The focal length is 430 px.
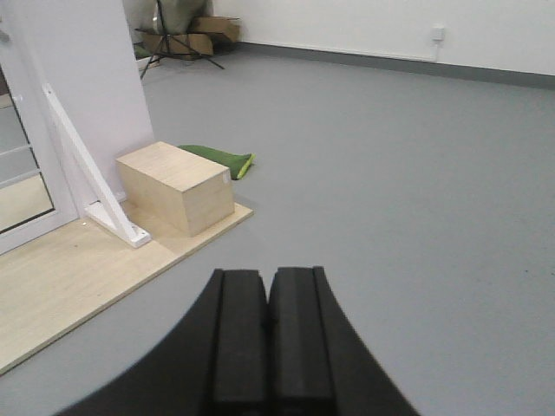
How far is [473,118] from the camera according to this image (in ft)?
8.119

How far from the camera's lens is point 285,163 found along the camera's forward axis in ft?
7.087

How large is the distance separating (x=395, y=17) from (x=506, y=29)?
794 mm

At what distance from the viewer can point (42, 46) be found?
60.63 inches

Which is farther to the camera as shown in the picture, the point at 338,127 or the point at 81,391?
the point at 338,127

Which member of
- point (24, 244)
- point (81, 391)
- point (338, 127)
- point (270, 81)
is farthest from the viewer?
point (270, 81)

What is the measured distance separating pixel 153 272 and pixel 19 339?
1.380 feet

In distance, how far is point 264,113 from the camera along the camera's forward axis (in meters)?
2.824

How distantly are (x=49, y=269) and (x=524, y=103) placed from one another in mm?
2679

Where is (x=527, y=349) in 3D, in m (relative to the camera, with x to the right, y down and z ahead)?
(0.672, 0.412, 1.122)

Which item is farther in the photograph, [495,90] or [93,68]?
[495,90]

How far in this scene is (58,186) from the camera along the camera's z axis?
67.54 inches

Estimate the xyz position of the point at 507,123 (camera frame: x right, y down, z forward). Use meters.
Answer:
(1.306, -0.371, 2.363)

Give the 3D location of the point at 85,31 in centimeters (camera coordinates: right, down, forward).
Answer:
(-69.6, -60.7, 163.7)

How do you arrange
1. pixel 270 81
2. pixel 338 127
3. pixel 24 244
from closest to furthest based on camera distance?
pixel 24 244, pixel 338 127, pixel 270 81

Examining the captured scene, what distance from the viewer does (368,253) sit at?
58.96 inches

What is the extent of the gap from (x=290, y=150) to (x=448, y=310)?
1.250 metres

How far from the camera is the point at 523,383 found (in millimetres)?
1040

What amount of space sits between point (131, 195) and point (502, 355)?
147.1cm

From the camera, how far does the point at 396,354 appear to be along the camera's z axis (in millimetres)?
1137

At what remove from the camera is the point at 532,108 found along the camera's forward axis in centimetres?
252.5

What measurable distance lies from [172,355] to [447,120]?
2.641m

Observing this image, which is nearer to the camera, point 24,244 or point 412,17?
point 24,244
